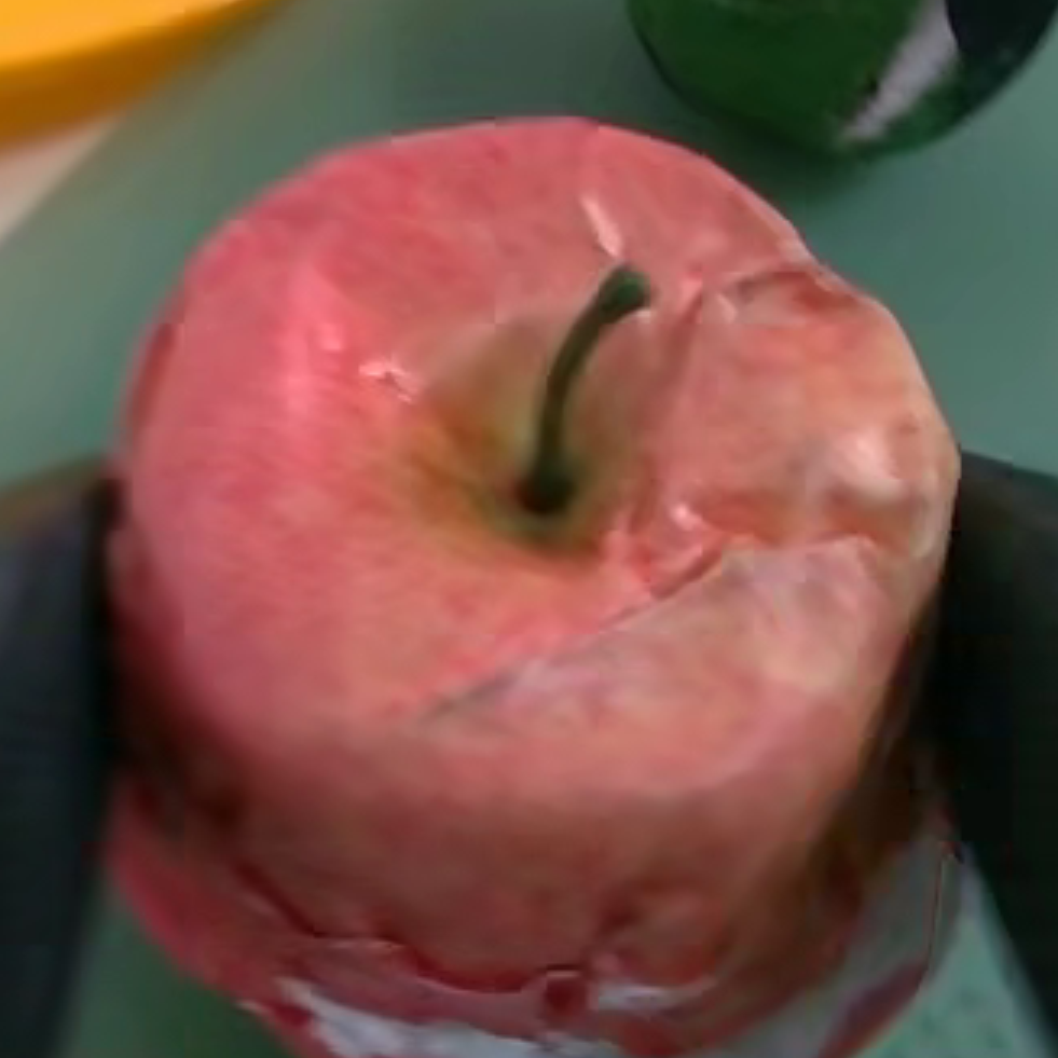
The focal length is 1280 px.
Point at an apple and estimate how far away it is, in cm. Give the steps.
Location: (538, 486)
Edge pixels: (118, 634), (917, 634)
Size in pixels = 917 − 118 = 799 px
Actual size ≈ 4.9 cm
Depth = focal length × actual size / size in pixels = 1280 × 4.9 / 799 = 7.8 cm
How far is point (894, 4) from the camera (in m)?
0.155
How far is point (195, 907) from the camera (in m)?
0.083
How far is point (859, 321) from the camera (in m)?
0.089
